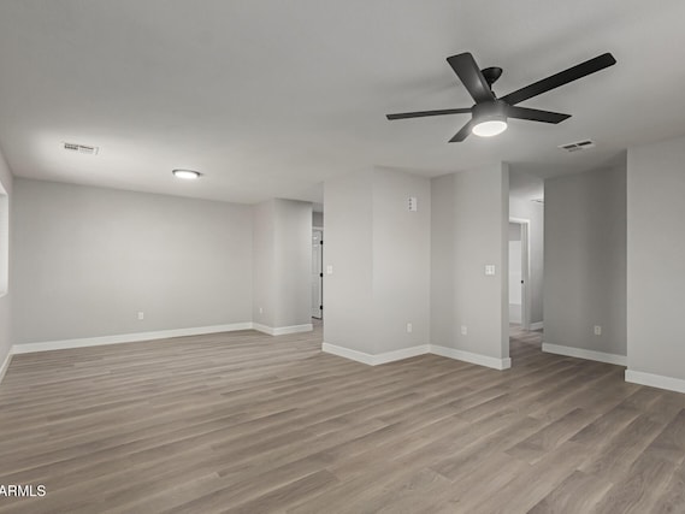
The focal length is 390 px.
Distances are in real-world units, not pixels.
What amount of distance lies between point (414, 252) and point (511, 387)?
6.89ft

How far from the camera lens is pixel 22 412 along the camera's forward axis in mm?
3311

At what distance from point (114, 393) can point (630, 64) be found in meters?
4.94

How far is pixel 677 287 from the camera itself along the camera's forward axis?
375cm

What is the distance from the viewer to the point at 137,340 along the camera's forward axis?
21.2 ft

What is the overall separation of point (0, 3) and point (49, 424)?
2.87 meters

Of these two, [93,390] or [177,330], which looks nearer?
[93,390]

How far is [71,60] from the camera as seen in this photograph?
2.41 m

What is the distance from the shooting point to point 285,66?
247 cm

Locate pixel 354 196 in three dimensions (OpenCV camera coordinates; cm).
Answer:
(16, -79, 513)

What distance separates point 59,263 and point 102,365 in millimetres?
2003

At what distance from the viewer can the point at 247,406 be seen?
135 inches

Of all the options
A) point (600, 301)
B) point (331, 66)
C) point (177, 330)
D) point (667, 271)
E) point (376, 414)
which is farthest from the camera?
point (177, 330)

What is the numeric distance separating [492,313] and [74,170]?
224 inches

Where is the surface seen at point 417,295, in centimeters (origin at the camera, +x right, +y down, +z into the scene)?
(104, 53, 540)

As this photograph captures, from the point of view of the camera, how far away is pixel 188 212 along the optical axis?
708 centimetres

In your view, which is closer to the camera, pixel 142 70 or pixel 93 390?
pixel 142 70

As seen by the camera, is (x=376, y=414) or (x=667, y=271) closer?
(x=376, y=414)

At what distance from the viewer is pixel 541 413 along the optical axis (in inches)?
128

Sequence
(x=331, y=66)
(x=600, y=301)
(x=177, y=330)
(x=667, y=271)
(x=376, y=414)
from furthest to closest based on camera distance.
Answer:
(x=177, y=330)
(x=600, y=301)
(x=667, y=271)
(x=376, y=414)
(x=331, y=66)

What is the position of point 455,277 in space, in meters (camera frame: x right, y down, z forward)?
(1.52, 0.28, 5.24)

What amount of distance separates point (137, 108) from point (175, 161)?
162 cm

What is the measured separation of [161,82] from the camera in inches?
105
